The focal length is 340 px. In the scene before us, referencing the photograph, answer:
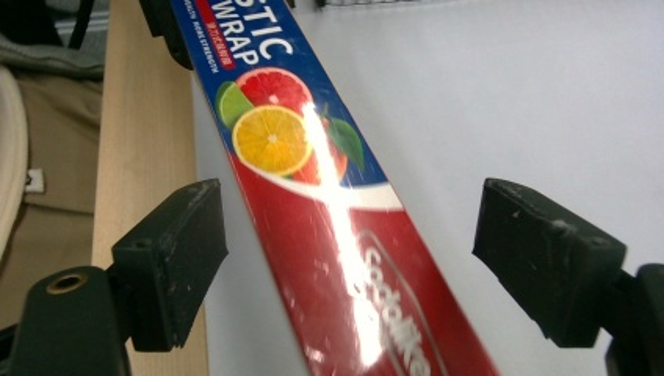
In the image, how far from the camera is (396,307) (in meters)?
0.107

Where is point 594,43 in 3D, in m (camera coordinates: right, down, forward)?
(0.246, -0.135, 0.316)

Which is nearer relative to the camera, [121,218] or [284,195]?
[284,195]

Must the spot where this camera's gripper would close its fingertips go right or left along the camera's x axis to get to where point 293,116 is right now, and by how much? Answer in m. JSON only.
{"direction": "left", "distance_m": 0.023}

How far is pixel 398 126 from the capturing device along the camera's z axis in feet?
0.854

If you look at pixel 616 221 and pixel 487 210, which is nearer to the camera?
pixel 487 210

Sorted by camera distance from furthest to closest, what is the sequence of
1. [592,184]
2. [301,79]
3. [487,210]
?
[592,184], [301,79], [487,210]

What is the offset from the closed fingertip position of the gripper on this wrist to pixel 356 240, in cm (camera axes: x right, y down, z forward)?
(-0.1, 1.1, 0.2)

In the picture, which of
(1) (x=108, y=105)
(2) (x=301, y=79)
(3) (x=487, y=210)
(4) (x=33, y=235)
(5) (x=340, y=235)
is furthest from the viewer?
(1) (x=108, y=105)

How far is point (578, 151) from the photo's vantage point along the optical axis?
0.259 m

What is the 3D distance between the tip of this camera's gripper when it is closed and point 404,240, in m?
0.020

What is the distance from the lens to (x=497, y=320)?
0.656 feet

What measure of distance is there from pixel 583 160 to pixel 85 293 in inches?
12.12

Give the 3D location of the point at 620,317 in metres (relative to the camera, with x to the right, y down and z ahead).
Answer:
(0.055, 0.025, 0.065)

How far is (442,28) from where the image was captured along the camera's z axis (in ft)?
1.029

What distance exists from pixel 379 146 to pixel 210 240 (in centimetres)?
18.1

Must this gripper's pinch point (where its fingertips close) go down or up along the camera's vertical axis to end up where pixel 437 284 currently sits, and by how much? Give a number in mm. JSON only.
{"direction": "down", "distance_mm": 22}

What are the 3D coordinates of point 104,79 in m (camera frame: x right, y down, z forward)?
(-0.197, -0.094, 0.293)

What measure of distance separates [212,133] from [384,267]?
7.23 inches

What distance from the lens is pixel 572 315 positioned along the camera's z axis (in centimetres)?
7.0

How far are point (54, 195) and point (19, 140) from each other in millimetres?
43

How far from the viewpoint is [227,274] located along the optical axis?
0.204 meters

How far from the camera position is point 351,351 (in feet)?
0.332

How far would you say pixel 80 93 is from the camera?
10.91 inches

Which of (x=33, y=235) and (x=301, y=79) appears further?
(x=33, y=235)

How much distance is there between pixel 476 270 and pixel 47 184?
0.956ft

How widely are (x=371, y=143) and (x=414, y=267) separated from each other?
0.152 meters
